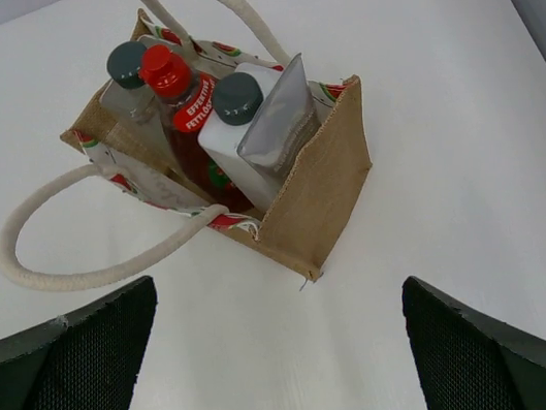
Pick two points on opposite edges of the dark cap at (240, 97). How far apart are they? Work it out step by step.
True size ~ 3.3 cm
Edges: (215, 110), (259, 88)
Size in the image = sqrt((259 - 215)**2 + (110 - 88)**2) = 49 px
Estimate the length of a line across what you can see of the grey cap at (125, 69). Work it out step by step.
True size ~ 3.7 cm
Edges: (124, 88), (127, 41)
Size in the image = sqrt((127 - 124)**2 + (88 - 41)**2) = 47 px
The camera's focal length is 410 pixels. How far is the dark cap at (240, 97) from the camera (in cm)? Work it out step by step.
Distance from the camera = focal length * true size / size in the image = 410 * 3.3 / 49 = 27.6 cm
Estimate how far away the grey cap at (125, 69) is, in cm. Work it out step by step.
Distance from the camera = focal length * true size / size in the image = 410 * 3.7 / 47 = 32.3 cm
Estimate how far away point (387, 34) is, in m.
0.472
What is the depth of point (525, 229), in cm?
37.9
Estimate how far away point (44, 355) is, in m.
0.079
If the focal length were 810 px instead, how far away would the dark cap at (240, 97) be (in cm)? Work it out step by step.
Distance from the camera = focal length * true size / size in the image = 810 * 3.3 / 49 = 54.6 cm
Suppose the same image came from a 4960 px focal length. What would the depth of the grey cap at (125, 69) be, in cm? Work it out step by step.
Distance from the camera = focal length * true size / size in the image = 4960 * 3.7 / 47 = 390.5 cm
